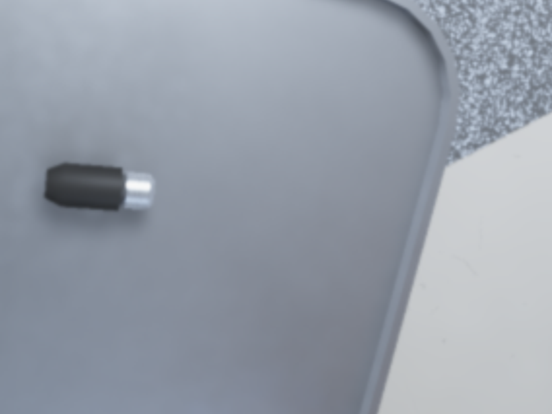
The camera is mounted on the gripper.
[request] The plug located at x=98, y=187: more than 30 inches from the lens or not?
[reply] no
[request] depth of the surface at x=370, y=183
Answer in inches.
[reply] 16.7 inches
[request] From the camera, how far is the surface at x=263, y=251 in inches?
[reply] 16.4 inches
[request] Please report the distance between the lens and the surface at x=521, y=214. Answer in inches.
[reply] 17.7 inches
